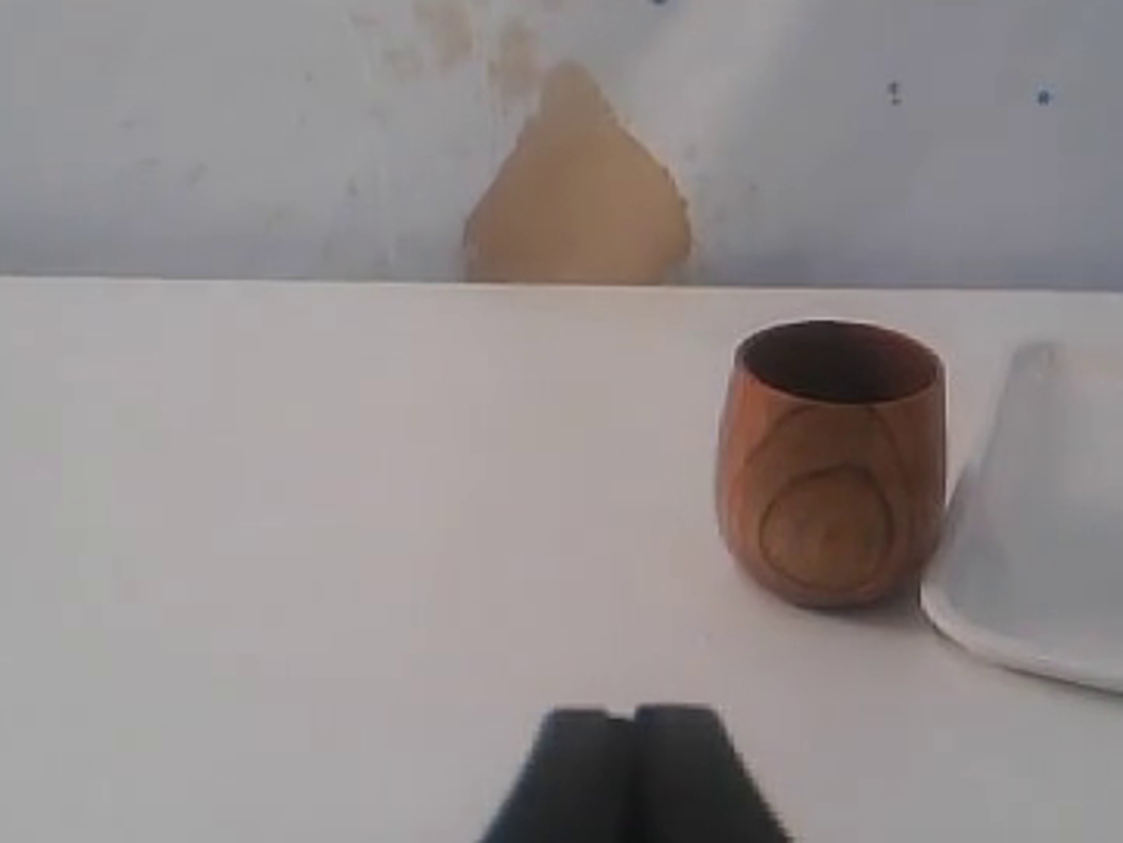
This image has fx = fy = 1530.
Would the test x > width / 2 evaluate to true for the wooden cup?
Yes.
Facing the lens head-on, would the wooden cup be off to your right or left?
Left.
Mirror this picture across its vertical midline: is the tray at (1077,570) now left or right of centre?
Left.
